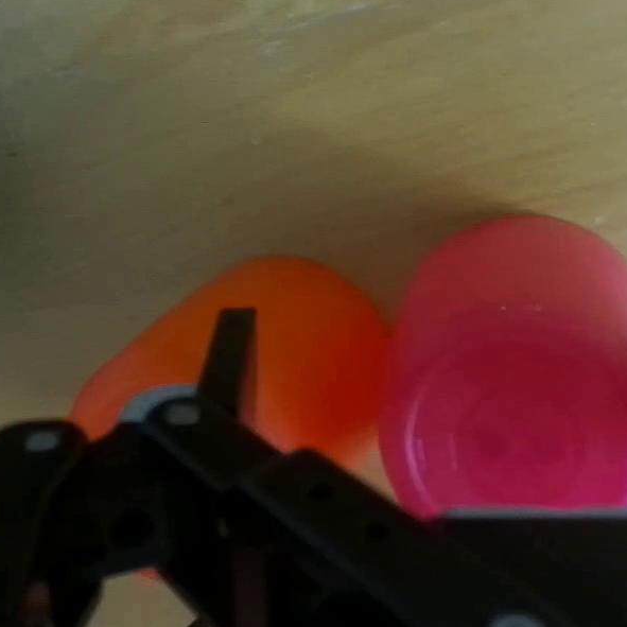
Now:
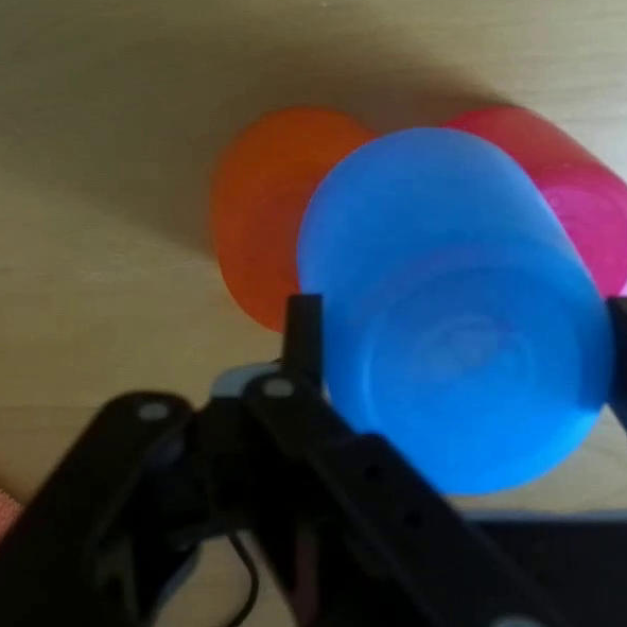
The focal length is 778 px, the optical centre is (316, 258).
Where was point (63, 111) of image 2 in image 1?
[16, 307]
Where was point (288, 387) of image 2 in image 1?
on the gripper
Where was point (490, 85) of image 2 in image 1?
[483, 197]
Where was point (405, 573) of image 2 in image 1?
on the gripper
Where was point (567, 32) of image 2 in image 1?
[573, 110]
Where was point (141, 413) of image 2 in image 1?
on the gripper
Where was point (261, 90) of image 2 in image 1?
[208, 251]
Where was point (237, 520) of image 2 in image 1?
on the gripper
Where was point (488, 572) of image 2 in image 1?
on the gripper
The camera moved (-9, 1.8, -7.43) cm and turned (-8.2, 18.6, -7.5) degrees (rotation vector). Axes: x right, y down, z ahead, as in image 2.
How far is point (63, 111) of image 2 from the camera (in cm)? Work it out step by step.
Same point in image 1: (16, 307)
Lens distortion: small
With the camera's turn undone = (16, 307) rotated by (8.2, -18.6, 7.5) degrees = (-329, 126)
Shift in x = -329 - 63 = -392 px
Pixels from centre = -329 - 316 = -645 px
Depth = (focal length · move right - pixels from centre · move ahead) / shift = (778 · (-9) - (-645) · (-7.43)) / (-392) = (-7002 - 4792.35) / (-392) = -11794.35 / (-392) = 30.1 cm
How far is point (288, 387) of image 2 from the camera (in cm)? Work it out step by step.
Same point in image 1: it moves with the camera, so can't triangulate
Estimated depth ≈ 12.2 cm
